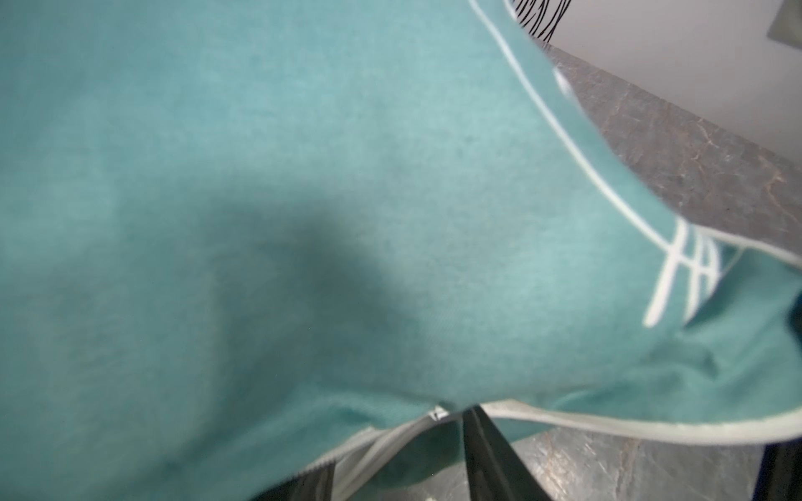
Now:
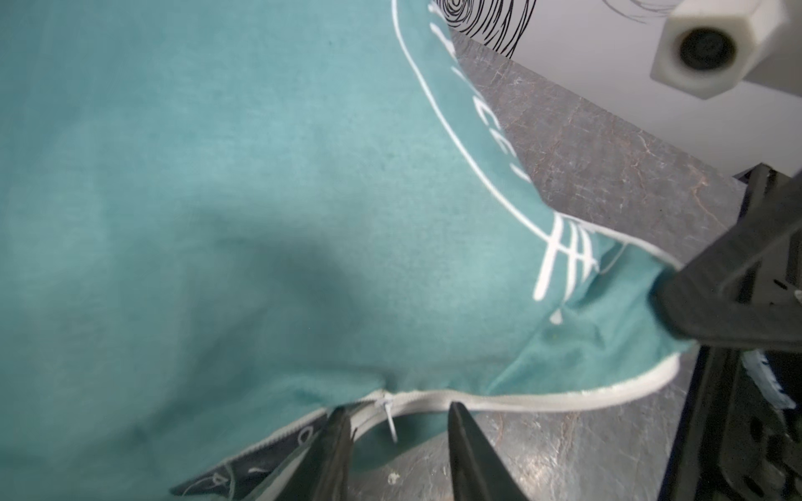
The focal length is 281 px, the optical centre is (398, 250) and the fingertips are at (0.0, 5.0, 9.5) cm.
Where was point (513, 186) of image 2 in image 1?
[624, 180]
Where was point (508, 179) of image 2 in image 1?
[616, 171]
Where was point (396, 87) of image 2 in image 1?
[472, 52]
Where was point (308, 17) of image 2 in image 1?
out of view
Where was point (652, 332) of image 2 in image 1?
[794, 366]
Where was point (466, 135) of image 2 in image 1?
[560, 114]
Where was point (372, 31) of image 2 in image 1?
out of view
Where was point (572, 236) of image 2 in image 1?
[697, 244]
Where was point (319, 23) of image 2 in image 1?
out of view
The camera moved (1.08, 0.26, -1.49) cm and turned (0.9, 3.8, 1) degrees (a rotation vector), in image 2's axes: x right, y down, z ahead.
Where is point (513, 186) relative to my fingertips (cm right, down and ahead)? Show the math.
Same point in image 1: (624, 180)
Lens distortion: small
Without the rotation = (624, 180) rotated by (-0.9, -3.8, -1) degrees = (593, 184)
Disparity in x = 593 − 513 = 80 px
Pixels from centre = 593 − 398 = 195 px
Depth = (focal length × move right − pixels from centre × move ahead) ÷ disparity = (281 × 1.08 − 195 × (-1.49)) ÷ 80 = (303.48 − (-290.55)) ÷ 80 = 594.03 ÷ 80 = 7.4 cm
Right of the camera = (x − centre x) × depth ÷ focal length = (513 − 398) × 7.4 ÷ 281 = 3.0 cm
Down from the camera = (y − centre y) × depth ÷ focal length = (186 − 250) × 7.4 ÷ 281 = -1.7 cm
Offset = (right, down, depth) − fingertips = (3.0, -1.7, 7.4) − (0.0, 5.0, 9.5) = (3.0, -6.7, -2.1) cm
If I closed now, would that point be between the fingertips? no
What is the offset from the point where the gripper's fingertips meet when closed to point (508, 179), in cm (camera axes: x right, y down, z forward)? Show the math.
Same point in image 1: (616, 171)
Lens distortion: small
Without the rotation = (616, 171) rotated by (-0.9, -3.8, -1) degrees = (585, 176)
Disparity in x = 585 − 508 = 77 px
Pixels from centre = 585 − 398 = 187 px
Depth = (focal length × move right − pixels from centre × move ahead) ÷ disparity = (281 × 1.08 − 187 × (-1.49)) ÷ 77 = (303.48 − (-278.63)) ÷ 77 = 582.11 ÷ 77 = 7.6 cm
Right of the camera = (x − centre x) × depth ÷ focal length = (508 − 398) × 7.6 ÷ 281 = 3.0 cm
Down from the camera = (y − centre y) × depth ÷ focal length = (179 − 250) × 7.6 ÷ 281 = -1.9 cm
Offset = (right, down, depth) − fingertips = (3.0, -1.9, 7.6) − (0.0, 5.0, 9.5) = (3.0, -6.9, -1.9) cm
If I closed now, would that point be between the fingertips? no
